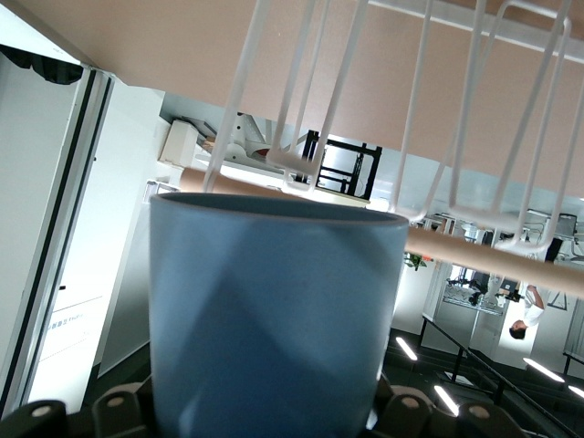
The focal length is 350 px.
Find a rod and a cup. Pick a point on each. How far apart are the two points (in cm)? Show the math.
Rod: at (474, 252), depth ≈ 17.0 cm
Cup: at (273, 310), depth ≈ 8.4 cm
Gap across the image ≈ 9.3 cm
Depth gap = 17.0 - 8.4 = 8.6 cm
Straight-line distance = √(gap across the image² + depth gap²) = √(9.3² + 8.6²) = 12.7 cm
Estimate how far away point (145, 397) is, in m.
0.12
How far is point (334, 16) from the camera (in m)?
0.28
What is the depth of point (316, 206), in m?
0.14
